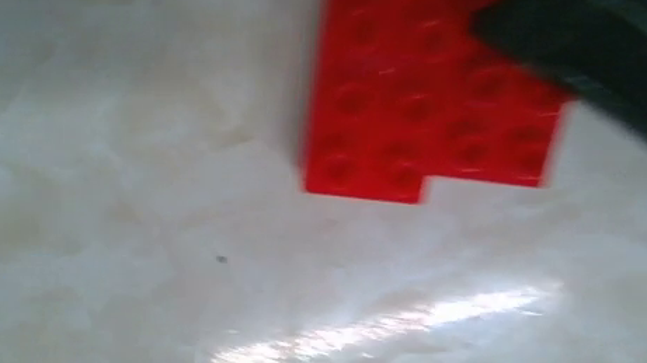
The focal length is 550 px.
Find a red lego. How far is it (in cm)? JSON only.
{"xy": [427, 59], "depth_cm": 12.6}
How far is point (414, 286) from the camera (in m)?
0.17
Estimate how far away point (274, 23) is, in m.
0.14
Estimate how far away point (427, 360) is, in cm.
18.3
